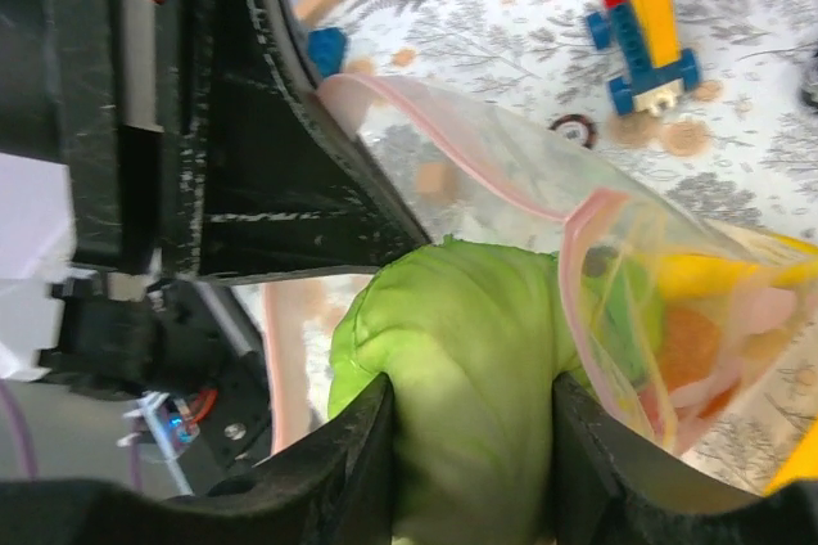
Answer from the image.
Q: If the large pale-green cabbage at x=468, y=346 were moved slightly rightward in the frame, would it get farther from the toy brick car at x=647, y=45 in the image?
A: no
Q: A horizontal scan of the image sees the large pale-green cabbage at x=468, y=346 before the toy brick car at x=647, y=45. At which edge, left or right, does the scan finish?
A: right
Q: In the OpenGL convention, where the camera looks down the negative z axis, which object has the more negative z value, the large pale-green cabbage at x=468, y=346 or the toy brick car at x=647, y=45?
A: the toy brick car
